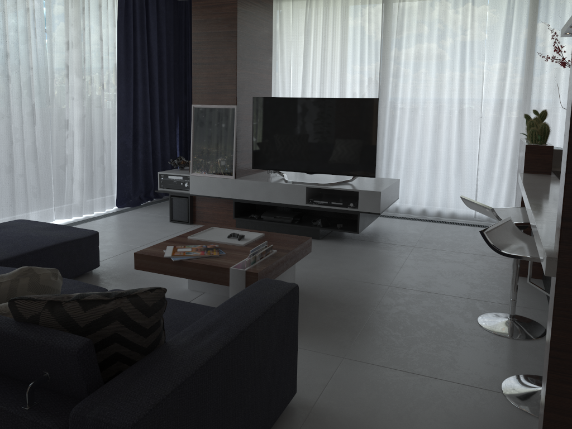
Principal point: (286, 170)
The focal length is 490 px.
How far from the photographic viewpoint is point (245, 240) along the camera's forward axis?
10.3 feet

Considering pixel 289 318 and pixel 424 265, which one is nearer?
pixel 289 318

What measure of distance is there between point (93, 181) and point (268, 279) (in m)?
3.89

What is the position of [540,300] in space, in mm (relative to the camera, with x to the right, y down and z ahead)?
(1627, 830, 3155)

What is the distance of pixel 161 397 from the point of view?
117cm

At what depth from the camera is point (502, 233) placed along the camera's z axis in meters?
2.12

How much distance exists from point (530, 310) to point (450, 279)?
0.62 metres

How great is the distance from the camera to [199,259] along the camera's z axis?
9.02 ft

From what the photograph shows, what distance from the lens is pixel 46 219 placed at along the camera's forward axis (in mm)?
4806

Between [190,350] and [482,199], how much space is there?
4.60 metres

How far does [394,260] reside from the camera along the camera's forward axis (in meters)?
3.95

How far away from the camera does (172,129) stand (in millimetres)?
6539

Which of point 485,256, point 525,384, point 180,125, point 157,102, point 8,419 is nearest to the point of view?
point 8,419

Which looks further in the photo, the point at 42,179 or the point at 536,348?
the point at 42,179

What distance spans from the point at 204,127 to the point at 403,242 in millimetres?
2178

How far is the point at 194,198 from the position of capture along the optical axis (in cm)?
499

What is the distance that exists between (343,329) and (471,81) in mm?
3512

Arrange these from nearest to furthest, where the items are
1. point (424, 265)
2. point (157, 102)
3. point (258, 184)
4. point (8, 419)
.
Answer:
1. point (8, 419)
2. point (424, 265)
3. point (258, 184)
4. point (157, 102)

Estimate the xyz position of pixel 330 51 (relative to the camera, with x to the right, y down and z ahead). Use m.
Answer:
(0.53, -1.41, 5.84)

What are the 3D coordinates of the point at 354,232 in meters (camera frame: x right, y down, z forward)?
(0.60, 0.54, 4.30)

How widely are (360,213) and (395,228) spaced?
89cm

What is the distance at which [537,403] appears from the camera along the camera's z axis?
2005 mm

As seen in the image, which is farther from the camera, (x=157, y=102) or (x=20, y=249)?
(x=157, y=102)
